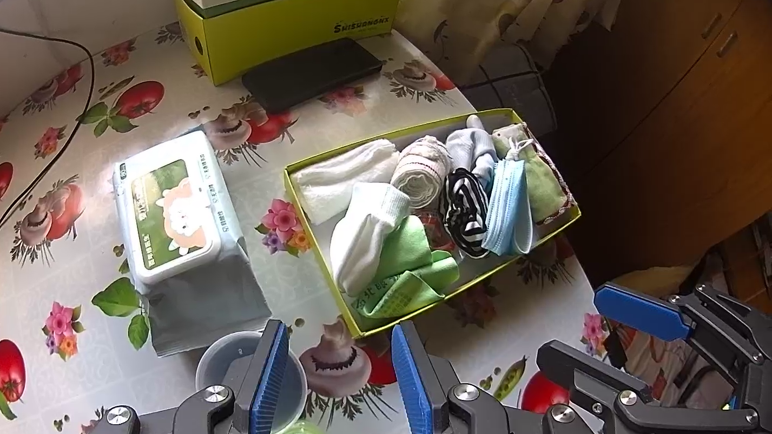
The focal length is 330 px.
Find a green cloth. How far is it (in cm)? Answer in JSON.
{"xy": [413, 274], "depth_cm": 24.0}
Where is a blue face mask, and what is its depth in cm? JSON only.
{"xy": [508, 215], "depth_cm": 25.2}
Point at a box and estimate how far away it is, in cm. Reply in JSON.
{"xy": [473, 269], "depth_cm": 27.1}
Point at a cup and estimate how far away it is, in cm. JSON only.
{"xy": [238, 344], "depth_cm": 19.5}
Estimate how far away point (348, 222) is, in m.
0.231
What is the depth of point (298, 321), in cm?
26.3
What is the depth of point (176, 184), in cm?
22.2
